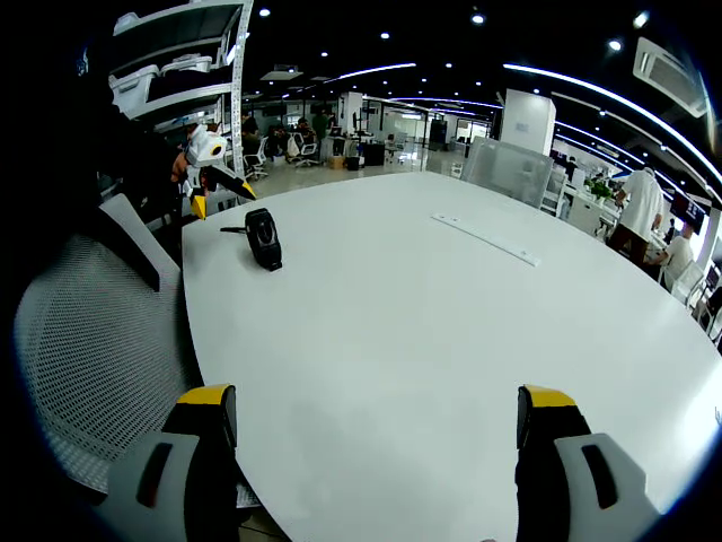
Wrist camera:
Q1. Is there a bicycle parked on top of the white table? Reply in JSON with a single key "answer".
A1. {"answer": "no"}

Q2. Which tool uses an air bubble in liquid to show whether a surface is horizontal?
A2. a spirit level

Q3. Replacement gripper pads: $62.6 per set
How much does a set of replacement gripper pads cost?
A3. A set of replacement gripper pads costs $62.6.

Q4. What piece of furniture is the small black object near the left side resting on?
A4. the white table

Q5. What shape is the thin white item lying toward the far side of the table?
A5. a long, narrow strip

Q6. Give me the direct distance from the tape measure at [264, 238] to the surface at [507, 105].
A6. That's roughly 538 centimeters.

